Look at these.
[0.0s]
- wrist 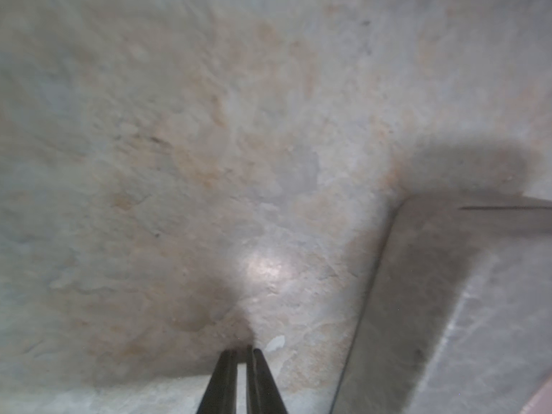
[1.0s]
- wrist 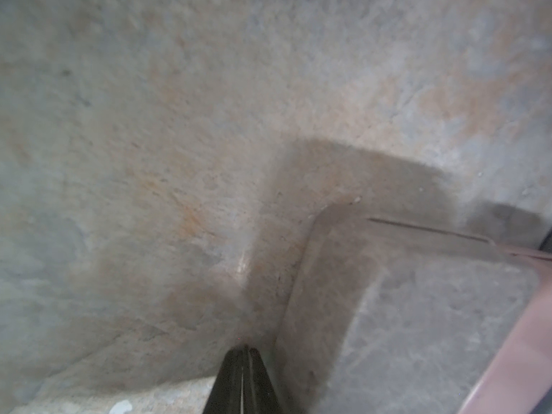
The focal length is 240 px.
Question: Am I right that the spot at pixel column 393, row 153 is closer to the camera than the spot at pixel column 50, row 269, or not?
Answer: no

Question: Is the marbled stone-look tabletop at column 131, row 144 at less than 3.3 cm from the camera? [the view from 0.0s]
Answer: no

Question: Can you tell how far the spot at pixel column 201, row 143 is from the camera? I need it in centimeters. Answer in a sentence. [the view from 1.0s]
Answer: The photo places the spot at pixel column 201, row 143 at a depth of 6.2 cm.

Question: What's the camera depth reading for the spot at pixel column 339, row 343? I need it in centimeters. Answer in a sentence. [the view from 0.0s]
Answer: The camera is separated from the spot at pixel column 339, row 343 by 10.8 cm.

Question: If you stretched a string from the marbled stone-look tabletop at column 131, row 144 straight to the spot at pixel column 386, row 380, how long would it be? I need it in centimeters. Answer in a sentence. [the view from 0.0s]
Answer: Measured point to point, the marbled stone-look tabletop at column 131, row 144 and the spot at pixel column 386, row 380 are 11.0 cm apart.

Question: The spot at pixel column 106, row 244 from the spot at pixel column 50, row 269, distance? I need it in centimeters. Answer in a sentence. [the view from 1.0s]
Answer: Taking depth into account, the spot at pixel column 106, row 244 and the spot at pixel column 50, row 269 are 1.5 cm apart.

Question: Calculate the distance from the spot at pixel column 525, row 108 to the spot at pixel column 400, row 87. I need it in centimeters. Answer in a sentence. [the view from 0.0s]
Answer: In the real scene, the spot at pixel column 525, row 108 and the spot at pixel column 400, row 87 are separated by 5.4 cm, point to point.

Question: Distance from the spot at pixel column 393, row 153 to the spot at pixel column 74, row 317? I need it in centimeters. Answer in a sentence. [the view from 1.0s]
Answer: As the crow flies, the spot at pixel column 74, row 317 to the spot at pixel column 393, row 153 is 11.0 cm.

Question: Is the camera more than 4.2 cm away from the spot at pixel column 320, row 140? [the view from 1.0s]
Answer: yes

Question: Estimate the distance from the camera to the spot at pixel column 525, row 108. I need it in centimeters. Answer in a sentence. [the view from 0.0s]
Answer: From the lens, the spot at pixel column 525, row 108 is about 9.8 cm away.

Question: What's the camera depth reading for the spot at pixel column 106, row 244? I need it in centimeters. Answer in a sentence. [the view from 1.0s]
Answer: The z-distance from the camera to the spot at pixel column 106, row 244 is 5.9 cm.

